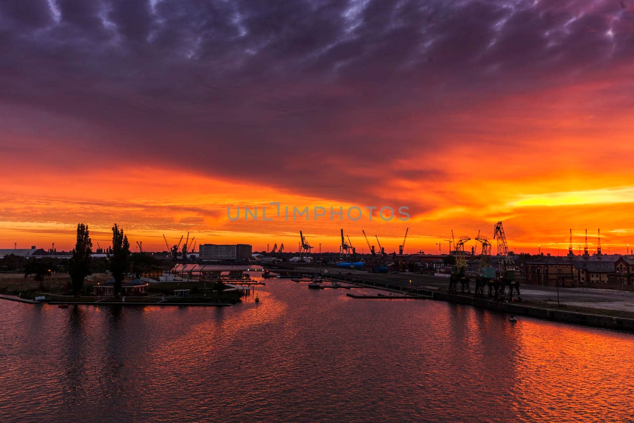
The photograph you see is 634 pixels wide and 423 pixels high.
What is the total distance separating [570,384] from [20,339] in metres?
80.1

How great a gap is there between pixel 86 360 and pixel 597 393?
206ft

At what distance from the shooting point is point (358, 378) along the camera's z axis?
48.5m

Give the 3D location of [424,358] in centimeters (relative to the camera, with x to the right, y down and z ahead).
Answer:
(1552, 2104, 5747)

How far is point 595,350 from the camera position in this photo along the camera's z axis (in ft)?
203

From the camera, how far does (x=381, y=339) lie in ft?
227

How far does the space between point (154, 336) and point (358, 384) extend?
38.7 meters

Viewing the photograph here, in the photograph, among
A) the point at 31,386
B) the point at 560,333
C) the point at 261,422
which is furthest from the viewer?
the point at 560,333

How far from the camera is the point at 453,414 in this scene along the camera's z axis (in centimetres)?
3881

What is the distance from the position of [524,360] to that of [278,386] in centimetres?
3570

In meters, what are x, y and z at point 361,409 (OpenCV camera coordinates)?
(4.40, 19.55, 39.50)

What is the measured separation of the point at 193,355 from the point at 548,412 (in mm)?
44196

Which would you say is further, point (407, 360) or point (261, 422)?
point (407, 360)

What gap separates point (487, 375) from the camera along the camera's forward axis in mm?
50375

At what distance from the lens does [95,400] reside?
40.7 m

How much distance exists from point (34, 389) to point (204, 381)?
17.8 m

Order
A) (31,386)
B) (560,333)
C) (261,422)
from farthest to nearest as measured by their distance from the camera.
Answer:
1. (560,333)
2. (31,386)
3. (261,422)

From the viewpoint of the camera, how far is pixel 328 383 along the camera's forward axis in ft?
152

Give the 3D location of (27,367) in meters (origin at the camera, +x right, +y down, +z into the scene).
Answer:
(-36.55, 19.67, 50.56)

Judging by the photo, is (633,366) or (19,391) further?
(633,366)

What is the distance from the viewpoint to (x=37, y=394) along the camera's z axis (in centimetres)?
4194

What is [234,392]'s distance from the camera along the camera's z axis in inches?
1709

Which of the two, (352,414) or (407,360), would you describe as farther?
(407,360)
